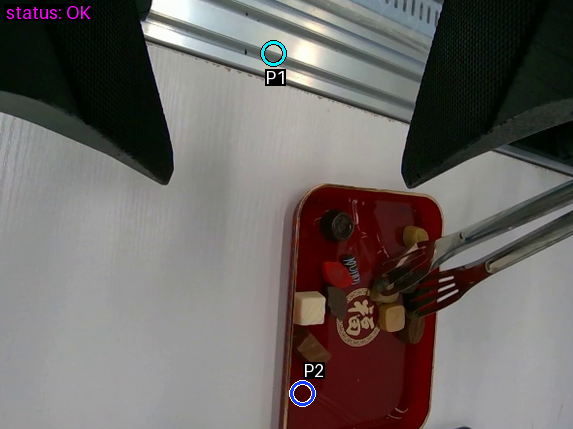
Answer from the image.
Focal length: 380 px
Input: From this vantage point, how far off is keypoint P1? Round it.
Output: 31 cm
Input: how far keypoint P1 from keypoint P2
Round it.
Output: 29 cm
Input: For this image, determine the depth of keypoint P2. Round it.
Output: 33 cm
